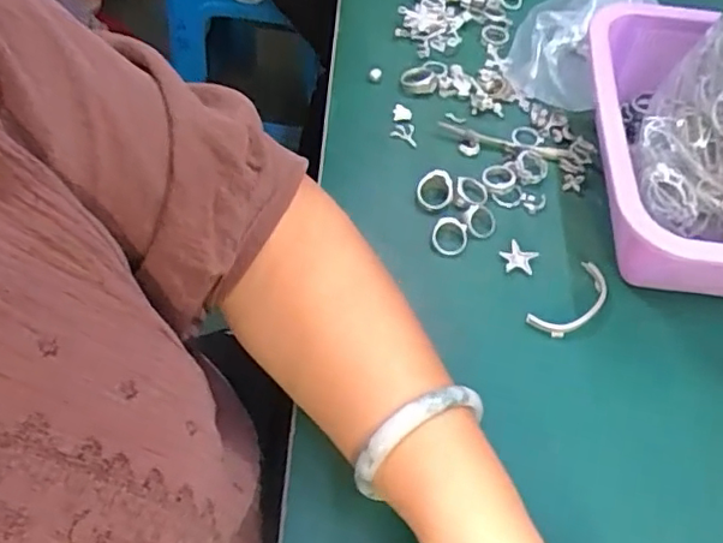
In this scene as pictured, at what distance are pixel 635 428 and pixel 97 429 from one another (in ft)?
0.96

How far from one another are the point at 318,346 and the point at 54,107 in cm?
15.0

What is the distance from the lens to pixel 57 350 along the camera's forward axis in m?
0.22

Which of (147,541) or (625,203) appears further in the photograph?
(625,203)

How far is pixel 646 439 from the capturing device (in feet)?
1.24

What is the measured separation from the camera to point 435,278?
1.408 feet

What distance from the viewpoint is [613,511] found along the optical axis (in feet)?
1.16

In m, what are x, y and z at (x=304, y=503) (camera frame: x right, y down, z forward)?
(-0.029, 0.117, 0.340)

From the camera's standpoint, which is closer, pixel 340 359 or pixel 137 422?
pixel 137 422

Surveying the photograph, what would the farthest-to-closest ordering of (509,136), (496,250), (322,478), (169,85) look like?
(509,136), (496,250), (322,478), (169,85)

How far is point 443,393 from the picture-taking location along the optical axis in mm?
294

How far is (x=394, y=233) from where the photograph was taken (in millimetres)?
448

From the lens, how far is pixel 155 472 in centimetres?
23.7

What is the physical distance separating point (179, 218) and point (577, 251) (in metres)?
0.27

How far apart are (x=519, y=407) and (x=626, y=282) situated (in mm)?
119

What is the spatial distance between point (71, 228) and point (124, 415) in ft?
0.22

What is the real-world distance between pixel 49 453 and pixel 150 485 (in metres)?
0.04

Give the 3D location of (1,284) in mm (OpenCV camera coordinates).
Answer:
(-108, 4, 203)

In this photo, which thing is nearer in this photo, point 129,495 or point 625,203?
point 129,495

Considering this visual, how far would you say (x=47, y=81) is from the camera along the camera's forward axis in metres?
0.22

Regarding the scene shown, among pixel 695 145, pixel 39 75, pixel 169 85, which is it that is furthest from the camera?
pixel 695 145

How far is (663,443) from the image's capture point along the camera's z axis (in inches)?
14.74

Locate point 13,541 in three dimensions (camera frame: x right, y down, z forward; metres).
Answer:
(-0.100, 0.078, 0.194)
